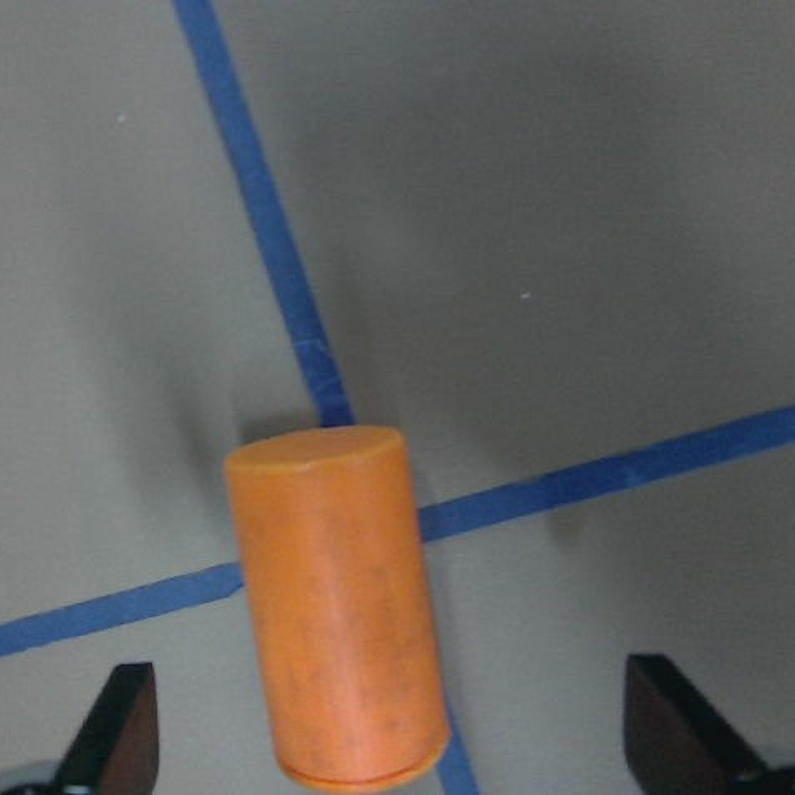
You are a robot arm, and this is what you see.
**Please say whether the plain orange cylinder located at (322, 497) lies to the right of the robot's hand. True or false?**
False

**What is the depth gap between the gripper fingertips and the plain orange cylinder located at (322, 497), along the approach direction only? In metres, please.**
0.019 m

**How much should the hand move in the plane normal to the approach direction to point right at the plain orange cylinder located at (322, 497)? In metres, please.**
Left by 0.013 m, then up by 0.033 m

